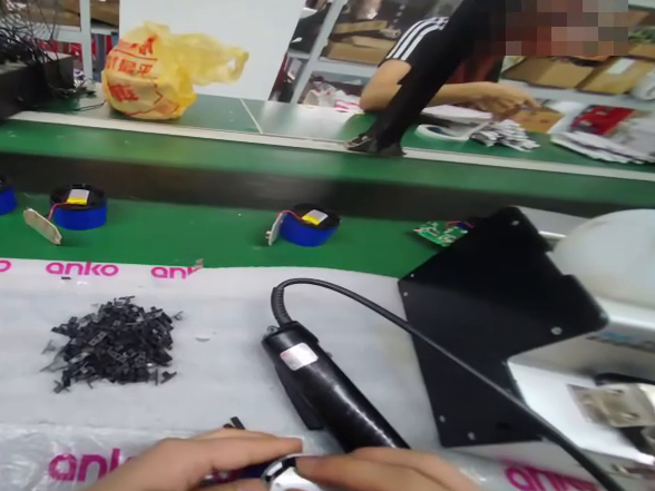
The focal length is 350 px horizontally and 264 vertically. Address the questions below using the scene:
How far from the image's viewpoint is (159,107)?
562 millimetres

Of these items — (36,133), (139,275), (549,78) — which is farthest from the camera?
(549,78)

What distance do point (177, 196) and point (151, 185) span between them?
45mm

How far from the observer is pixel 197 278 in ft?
1.007

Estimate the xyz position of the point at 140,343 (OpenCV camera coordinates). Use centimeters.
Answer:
(-12.7, 9.5, 22.4)

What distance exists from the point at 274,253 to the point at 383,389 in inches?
7.46

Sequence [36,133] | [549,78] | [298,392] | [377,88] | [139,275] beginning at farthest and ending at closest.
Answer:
[549,78], [377,88], [36,133], [139,275], [298,392]

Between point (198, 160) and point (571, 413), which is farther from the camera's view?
point (198, 160)

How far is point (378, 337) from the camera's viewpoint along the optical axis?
1.113 ft

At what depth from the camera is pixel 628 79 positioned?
8.526 ft

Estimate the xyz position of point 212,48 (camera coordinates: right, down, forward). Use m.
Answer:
(-0.187, -0.462, 0.581)

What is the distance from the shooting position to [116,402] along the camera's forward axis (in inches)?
7.90

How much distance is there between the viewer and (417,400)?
0.310 meters

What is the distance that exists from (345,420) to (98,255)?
269 mm

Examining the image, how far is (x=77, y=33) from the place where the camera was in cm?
121.8

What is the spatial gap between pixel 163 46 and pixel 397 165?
1.711 ft

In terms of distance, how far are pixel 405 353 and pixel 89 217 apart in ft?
1.101

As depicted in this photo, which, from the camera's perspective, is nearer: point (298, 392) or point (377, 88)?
point (298, 392)

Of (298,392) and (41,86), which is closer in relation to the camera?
(298,392)

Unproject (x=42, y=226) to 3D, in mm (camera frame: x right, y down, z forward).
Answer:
(-256, -24, 258)

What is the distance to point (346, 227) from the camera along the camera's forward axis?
0.497 meters

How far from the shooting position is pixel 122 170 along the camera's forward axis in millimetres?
423

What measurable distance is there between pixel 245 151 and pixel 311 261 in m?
0.332
